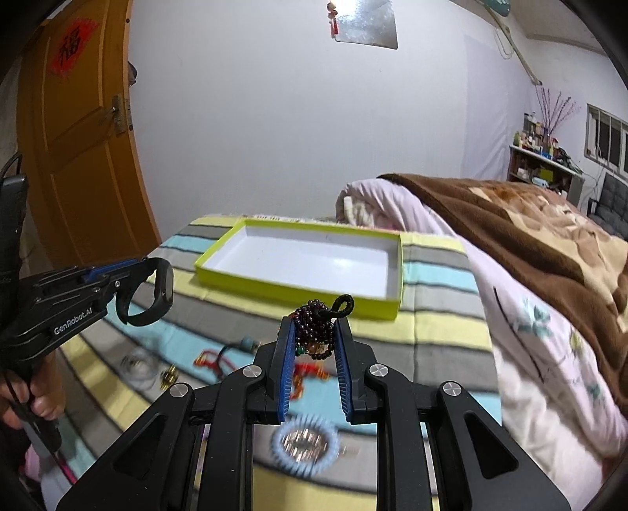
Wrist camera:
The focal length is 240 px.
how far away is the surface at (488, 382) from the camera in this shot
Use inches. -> 6.9 inches
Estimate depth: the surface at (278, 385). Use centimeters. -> 7.0 centimeters
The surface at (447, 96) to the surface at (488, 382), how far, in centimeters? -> 174.0 centimeters
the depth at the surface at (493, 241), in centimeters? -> 47.0 centimeters
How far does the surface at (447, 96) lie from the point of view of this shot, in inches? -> 45.1 inches
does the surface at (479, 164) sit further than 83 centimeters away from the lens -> Yep
